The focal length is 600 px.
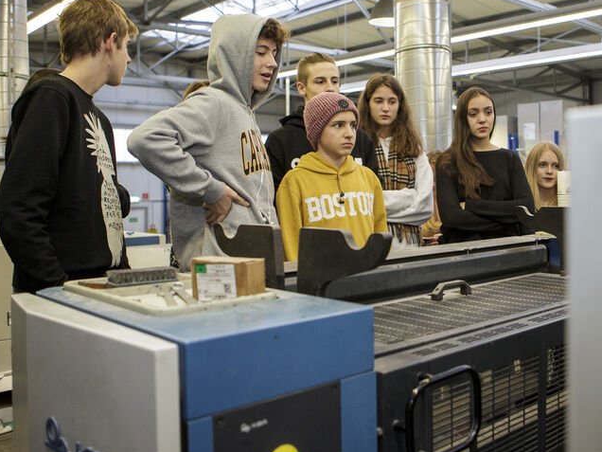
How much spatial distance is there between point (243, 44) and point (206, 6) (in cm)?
659

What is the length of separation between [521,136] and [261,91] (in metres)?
6.55

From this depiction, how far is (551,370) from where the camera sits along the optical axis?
1048 mm

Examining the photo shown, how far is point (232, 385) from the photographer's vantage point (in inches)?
25.1

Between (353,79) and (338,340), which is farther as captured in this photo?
(353,79)

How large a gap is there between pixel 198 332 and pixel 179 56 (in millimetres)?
11134

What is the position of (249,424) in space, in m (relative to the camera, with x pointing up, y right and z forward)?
(-0.22, -0.06, 0.65)

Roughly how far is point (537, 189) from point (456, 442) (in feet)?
7.14

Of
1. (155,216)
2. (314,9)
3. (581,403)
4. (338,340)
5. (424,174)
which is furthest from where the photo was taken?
(155,216)

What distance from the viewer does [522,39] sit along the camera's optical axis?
31.4 ft

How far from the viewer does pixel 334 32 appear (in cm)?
922

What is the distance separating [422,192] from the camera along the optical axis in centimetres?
213

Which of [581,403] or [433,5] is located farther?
[433,5]

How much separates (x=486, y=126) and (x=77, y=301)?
1721 mm

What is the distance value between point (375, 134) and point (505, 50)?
904 centimetres

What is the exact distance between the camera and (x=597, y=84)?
12382 mm

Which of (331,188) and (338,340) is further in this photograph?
(331,188)

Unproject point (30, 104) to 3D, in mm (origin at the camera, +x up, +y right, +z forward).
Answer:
(247, -551, 1229)

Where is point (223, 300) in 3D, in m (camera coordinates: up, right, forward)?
(-0.10, -0.10, 0.77)

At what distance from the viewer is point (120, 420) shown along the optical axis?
2.15ft

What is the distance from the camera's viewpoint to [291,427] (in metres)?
0.69

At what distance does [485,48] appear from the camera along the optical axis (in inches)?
405

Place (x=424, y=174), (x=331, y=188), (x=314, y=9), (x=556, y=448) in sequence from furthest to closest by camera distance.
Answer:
(x=314, y=9) > (x=424, y=174) > (x=331, y=188) > (x=556, y=448)
